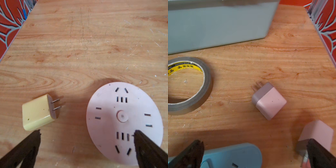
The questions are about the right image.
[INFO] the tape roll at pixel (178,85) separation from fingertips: 17.5 centimeters.
